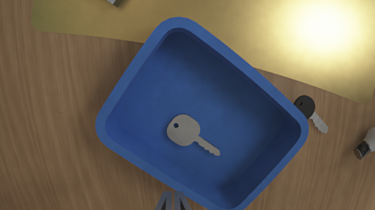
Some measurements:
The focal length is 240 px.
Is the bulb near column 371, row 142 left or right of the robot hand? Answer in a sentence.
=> From the hand's current position, the bulb near column 371, row 142 is to the right.
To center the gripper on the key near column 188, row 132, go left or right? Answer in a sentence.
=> To bring the tool in line with the key near column 188, row 132, nudge it right.
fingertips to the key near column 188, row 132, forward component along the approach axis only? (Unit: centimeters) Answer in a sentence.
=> The key near column 188, row 132 lies ahead of the gripper tips, along the gripper axis, by 8.1 centimeters.
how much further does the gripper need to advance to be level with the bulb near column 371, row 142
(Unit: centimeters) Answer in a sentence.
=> The gripper's remaining advance to be level with the bulb near column 371, row 142 is 6.9 centimeters.
